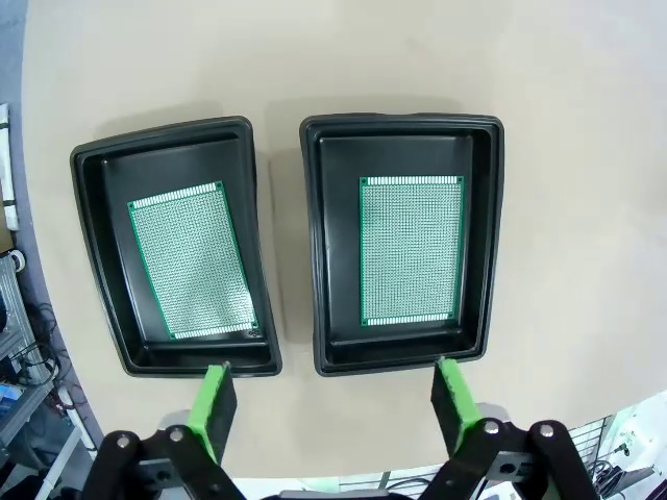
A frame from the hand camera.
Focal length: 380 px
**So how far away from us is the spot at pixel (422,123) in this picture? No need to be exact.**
23 cm.

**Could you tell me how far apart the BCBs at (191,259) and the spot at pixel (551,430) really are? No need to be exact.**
26 cm.

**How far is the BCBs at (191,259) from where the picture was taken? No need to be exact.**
27 cm.

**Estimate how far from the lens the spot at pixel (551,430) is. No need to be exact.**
9 cm.

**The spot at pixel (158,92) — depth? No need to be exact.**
24 cm.

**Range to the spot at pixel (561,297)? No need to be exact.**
31 cm.

